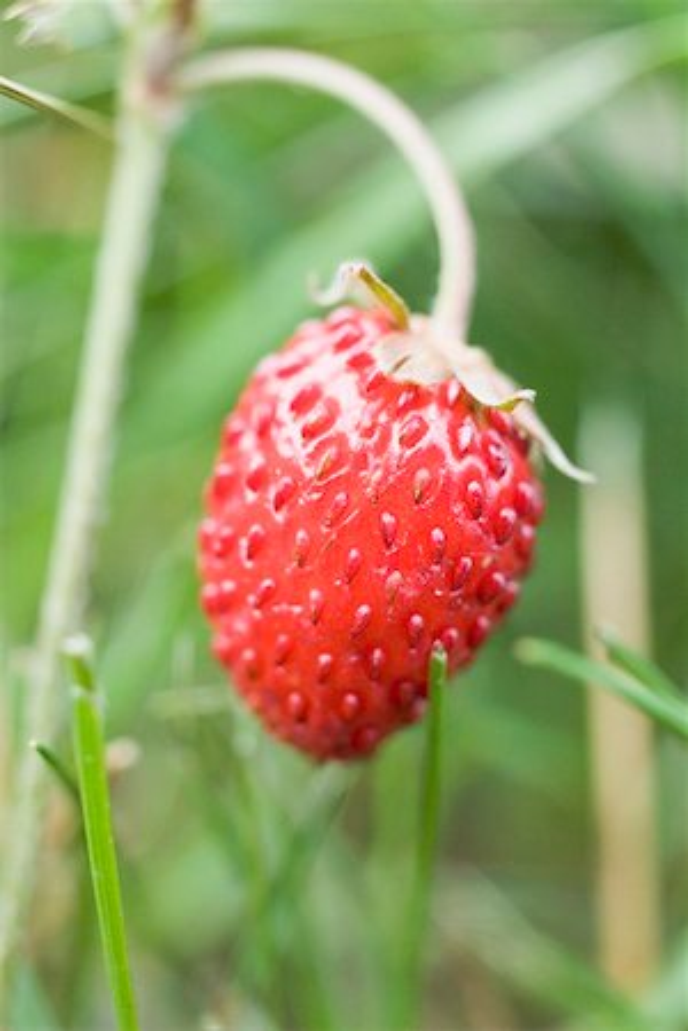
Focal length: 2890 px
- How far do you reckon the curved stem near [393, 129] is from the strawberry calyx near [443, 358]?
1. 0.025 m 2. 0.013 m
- 2. 0.013 m
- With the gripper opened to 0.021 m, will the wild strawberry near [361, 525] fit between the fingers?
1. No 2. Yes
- 2. Yes
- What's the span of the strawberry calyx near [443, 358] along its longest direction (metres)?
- 0.011 m
